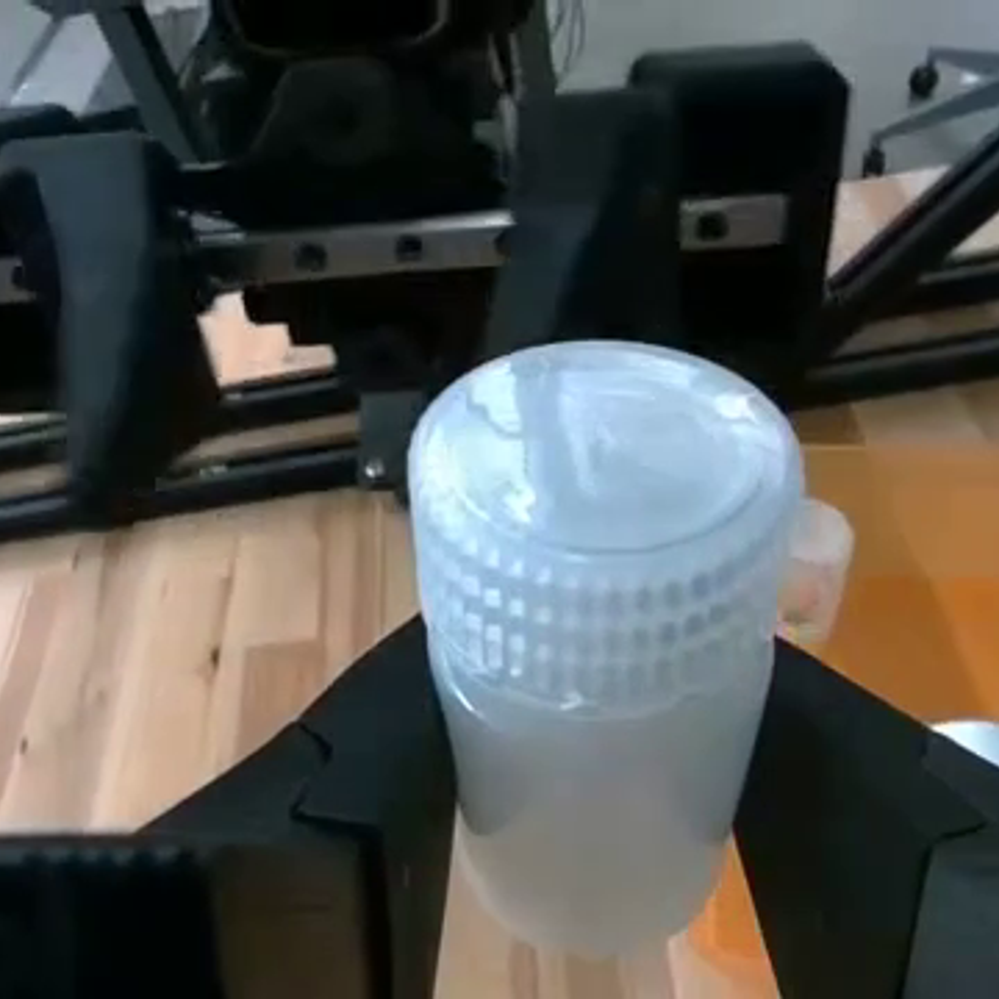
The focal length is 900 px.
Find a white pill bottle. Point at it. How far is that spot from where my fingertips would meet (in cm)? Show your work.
Where the fingertips would meet: at (600, 664), depth ≈ 11.0 cm
White pill bottle: at (592, 653), depth ≈ 7.1 cm
Forward = object depth - fingertip depth = 7.1 - 11.0 = -3.9 cm
Right of the fingertips ≈ -0.4 cm
Down from the fingertips ≈ -0.8 cm
Total distance = sqrt(forward^2 + right^2 + down^2) = sqrt((-3.9)^2 + (-0.4)^2 + (-0.8)^2) = 4.0 cm
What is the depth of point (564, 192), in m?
0.141
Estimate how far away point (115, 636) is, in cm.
42.0
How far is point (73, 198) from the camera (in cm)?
15.3
